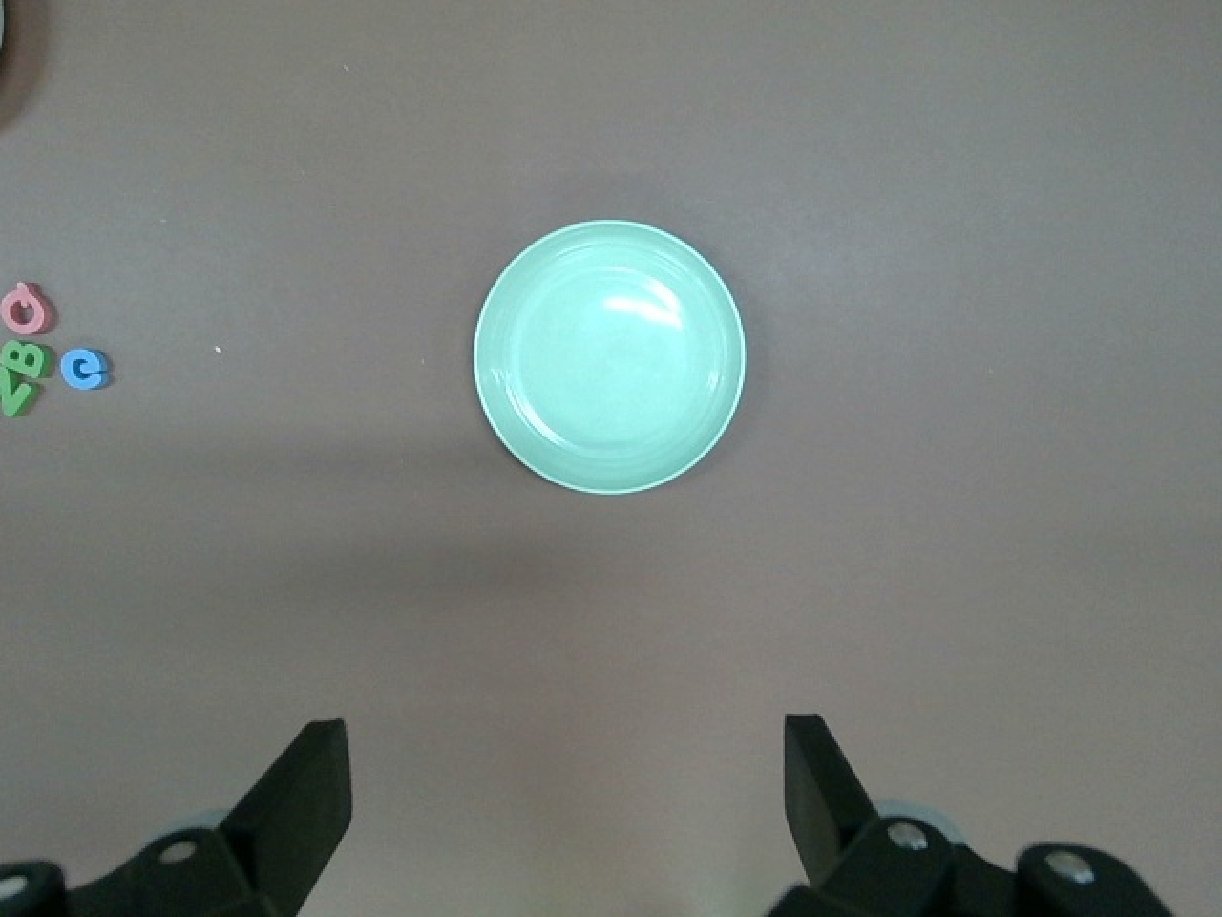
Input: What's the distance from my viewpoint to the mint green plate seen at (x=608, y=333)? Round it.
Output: 56cm
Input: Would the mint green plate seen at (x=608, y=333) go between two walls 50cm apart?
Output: Yes
